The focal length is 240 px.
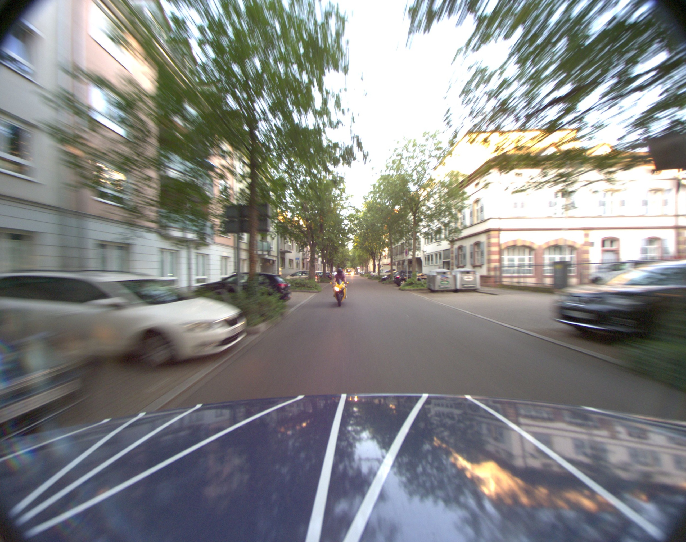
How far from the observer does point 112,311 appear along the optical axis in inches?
147

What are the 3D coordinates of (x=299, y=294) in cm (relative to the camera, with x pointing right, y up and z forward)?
(-313, -143, 1689)

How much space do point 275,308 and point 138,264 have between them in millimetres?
7357

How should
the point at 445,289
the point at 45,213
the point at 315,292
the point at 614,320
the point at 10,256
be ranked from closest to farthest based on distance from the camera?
the point at 614,320, the point at 10,256, the point at 45,213, the point at 445,289, the point at 315,292

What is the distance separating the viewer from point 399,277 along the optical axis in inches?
922

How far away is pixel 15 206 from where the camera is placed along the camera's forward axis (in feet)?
21.1

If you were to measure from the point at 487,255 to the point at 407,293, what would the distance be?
734 cm

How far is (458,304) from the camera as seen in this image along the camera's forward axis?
1172 cm

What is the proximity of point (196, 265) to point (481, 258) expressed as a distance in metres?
20.8

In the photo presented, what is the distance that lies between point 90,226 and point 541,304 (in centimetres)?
1780

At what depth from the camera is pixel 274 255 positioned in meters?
29.3

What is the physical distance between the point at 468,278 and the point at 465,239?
8.05 meters

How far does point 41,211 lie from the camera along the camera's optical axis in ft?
22.9

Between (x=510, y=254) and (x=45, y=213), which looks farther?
(x=510, y=254)

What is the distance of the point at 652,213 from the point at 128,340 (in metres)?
31.5

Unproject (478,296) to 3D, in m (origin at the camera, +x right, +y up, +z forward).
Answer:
(8.17, -1.39, 14.66)

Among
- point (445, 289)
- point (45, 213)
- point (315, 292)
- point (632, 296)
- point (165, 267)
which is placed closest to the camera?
point (632, 296)

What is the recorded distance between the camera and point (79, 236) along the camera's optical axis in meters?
7.90

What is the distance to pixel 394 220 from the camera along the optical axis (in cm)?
2269

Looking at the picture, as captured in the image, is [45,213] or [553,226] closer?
[45,213]

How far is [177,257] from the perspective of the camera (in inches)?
501

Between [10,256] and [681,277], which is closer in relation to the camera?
[681,277]

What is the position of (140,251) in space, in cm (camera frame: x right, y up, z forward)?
(-877, 95, 1036)
